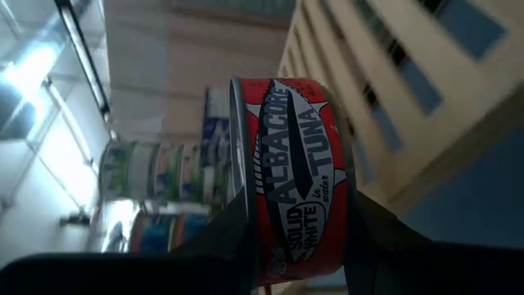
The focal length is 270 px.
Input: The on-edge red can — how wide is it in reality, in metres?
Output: 0.031 m
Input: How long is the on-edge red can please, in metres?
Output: 0.068 m
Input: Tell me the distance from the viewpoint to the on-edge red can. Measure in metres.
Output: 0.082 m
